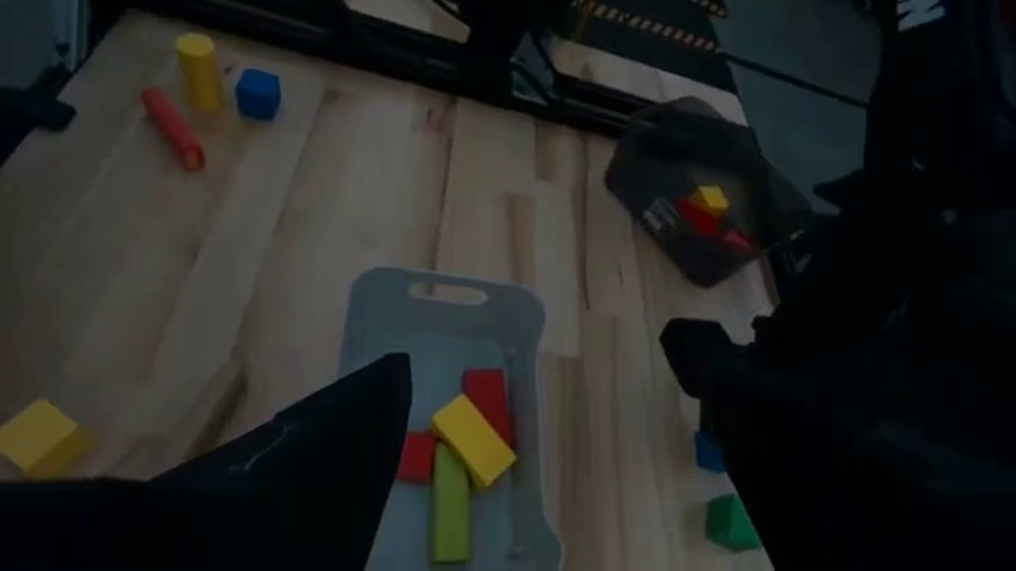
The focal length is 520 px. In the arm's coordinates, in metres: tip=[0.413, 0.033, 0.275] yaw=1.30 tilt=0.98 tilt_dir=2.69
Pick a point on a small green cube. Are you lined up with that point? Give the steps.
Small green cube: at (732, 533)
Spot straight below the gripper: (410, 551)
Gap right in the image: about 0.236 m
Gap up in the image: about 0.020 m
Image right, in the arm's axes = (cos(yaw), sin(yaw)) = (cos(1.30), sin(1.30)) = (0.267, 0.964)
Image up, in the arm's axes = (-sin(yaw), cos(yaw)) = (-0.964, 0.267)
Move = gap right * image right + gap up * image up = 0.236 * (0.267, 0.964) + 0.020 * (-0.964, 0.267) = (0.044, 0.233) m
New position = tip + move = (0.413, 0.033) + (0.044, 0.233) = (0.457, 0.266) m
Distance to move = sqrt(0.044^2 + 0.233^2) = 0.237 m
Lined up (within 0.02 m)? 0.237 >= 0.02, so no
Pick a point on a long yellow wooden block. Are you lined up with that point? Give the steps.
Long yellow wooden block: at (464, 429)
Spot straight below the gripper: (410, 551)
Gap right in the image: about 0.024 m
Gap up in the image: about 0.074 m
Image right, in the arm's axes = (cos(yaw), sin(yaw)) = (cos(1.30), sin(1.30)) = (0.267, 0.964)
Image up, in the arm's axes = (-sin(yaw), cos(yaw)) = (-0.964, 0.267)
Move = gap right * image right + gap up * image up = 0.024 * (0.267, 0.964) + 0.074 * (-0.964, 0.267) = (-0.065, 0.043) m
New position = tip + move = (0.413, 0.033) + (-0.065, 0.043) = (0.348, 0.076) m
Distance to move = sqrt((-0.065)^2 + 0.043^2) = 0.078 m
Lined up (within 0.02 m)? 0.078 >= 0.02, so no
